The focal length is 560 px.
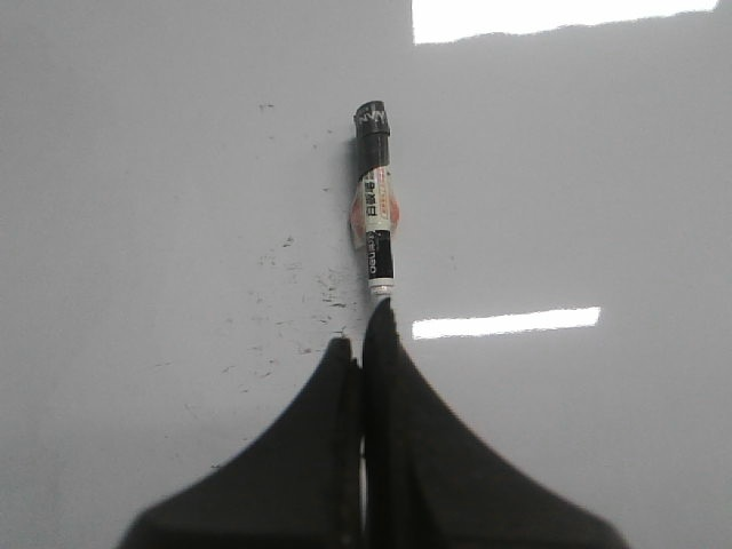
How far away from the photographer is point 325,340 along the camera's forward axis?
1.100 ft

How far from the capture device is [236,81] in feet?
1.209

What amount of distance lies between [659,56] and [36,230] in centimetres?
40.8

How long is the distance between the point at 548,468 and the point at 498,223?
14.3 centimetres

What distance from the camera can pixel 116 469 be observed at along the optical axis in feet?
1.056

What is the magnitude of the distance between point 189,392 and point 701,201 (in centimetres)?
32.9

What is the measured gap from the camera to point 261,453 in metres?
0.072

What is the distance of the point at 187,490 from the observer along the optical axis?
6.3cm

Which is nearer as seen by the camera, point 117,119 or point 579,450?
point 579,450

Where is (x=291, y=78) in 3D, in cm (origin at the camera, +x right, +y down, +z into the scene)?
(-4.9, -11.3, 36.9)

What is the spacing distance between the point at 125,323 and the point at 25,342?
0.059m

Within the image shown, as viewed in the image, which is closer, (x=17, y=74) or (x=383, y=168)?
(x=383, y=168)

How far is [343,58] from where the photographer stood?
1.215 feet

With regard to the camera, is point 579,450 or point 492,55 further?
point 492,55

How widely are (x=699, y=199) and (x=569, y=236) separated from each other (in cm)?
8.3

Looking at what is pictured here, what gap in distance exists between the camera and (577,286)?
339 mm

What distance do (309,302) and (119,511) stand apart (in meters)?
0.155

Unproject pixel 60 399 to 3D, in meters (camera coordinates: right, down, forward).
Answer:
(-0.178, 0.086, 0.331)

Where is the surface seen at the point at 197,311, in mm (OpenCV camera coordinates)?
(-102, 36, 340)

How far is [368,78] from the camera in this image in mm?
368

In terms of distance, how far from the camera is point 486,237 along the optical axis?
0.347 metres
